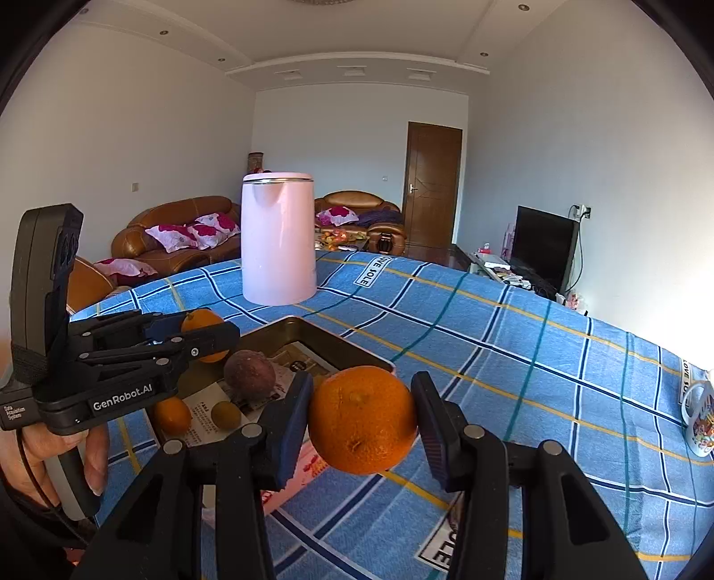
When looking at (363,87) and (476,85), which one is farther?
(363,87)

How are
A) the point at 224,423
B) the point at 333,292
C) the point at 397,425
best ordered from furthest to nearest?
the point at 333,292 > the point at 224,423 > the point at 397,425

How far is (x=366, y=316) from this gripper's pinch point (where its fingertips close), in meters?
0.293

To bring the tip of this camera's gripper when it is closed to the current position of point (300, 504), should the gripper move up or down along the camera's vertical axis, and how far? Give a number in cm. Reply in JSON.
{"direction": "down", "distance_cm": 10.3}

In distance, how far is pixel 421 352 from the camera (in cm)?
34.0

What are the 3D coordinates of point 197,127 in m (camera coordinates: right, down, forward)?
(-2.098, -2.316, 2.502)

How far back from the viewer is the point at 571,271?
1.300m

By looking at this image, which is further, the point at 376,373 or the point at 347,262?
the point at 347,262

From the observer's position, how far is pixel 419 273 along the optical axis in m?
0.468

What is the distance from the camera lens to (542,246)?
1470 mm

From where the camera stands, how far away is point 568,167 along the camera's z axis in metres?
1.279

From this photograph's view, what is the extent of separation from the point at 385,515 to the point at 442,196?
178.28 inches

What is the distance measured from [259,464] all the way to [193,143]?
3.872 meters

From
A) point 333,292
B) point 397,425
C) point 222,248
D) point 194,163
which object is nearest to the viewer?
point 397,425

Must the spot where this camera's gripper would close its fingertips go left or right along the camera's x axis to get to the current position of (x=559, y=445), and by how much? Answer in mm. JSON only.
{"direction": "right", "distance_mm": 61}

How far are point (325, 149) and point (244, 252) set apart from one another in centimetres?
411.3

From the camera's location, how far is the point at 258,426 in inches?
3.03

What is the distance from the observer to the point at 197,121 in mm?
2462

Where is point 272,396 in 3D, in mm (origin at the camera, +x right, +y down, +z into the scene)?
(-87, 88, 254)

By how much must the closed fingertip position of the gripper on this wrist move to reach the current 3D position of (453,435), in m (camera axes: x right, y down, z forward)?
(0.027, 0.002, -0.055)

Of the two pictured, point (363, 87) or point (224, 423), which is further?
point (363, 87)

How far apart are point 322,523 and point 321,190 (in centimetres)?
441.0

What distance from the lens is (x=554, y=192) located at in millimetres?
1497

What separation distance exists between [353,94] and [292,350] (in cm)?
454.1

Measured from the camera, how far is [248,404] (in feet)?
0.779

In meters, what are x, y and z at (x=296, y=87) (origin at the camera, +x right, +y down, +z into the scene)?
(-1.037, -3.587, 3.311)

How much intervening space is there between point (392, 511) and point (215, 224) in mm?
3001
